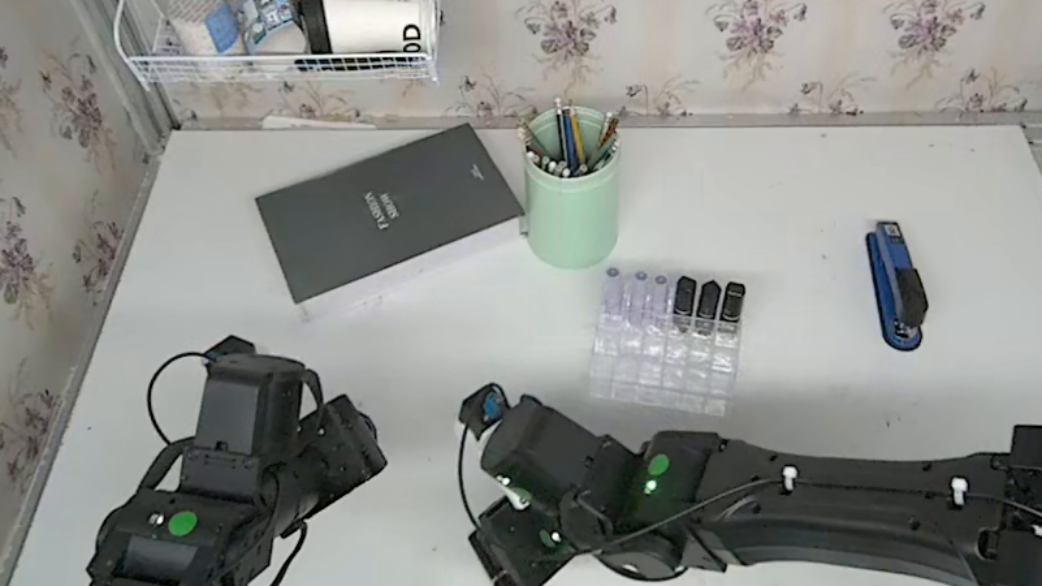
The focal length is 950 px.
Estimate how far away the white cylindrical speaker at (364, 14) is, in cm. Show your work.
True size ≈ 12.6 cm
Endpoints: (298, 14), (429, 14)
Apparent size = 429 − 298 = 131 px
Distance from the camera = focal length × true size ÷ apparent size = 950 × 12.6 ÷ 131 = 91.4 cm
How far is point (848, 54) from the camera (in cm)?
121.8
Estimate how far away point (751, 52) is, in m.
1.20
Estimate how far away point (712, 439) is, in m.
0.60
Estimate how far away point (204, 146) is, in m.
1.23
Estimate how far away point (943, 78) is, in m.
1.24
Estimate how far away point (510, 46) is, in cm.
119.6
